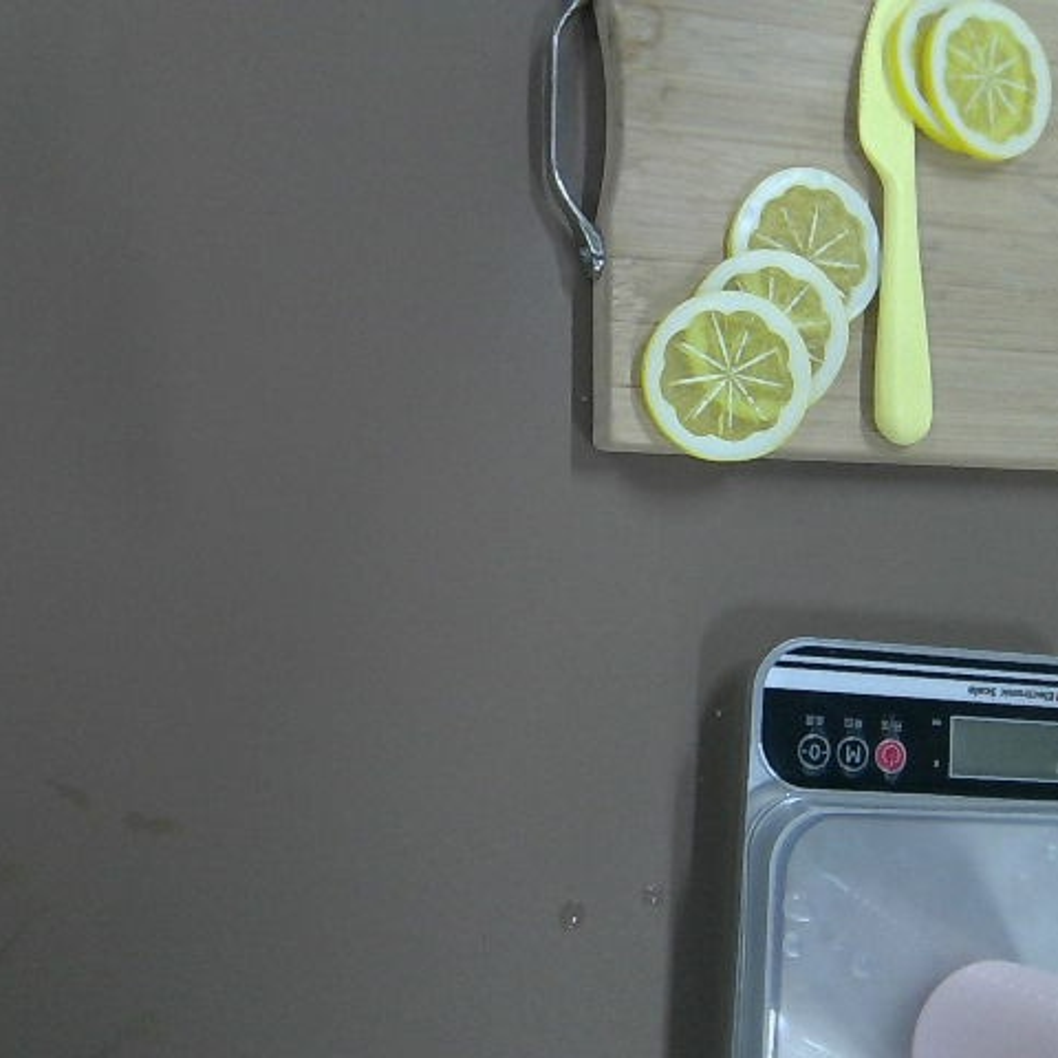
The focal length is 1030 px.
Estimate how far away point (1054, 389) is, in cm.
37.9
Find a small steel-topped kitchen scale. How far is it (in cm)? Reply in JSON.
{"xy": [931, 821], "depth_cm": 33.7}
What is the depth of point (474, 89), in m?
0.358
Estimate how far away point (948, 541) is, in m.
0.386
